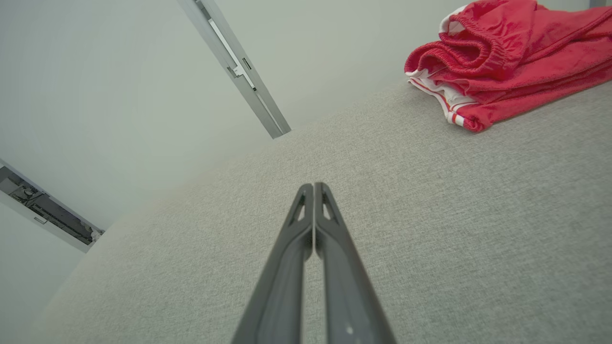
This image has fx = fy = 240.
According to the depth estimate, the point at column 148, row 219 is 47 cm from the camera.
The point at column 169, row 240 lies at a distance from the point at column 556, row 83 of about 51 cm.
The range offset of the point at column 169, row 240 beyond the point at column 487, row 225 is 19 cm.
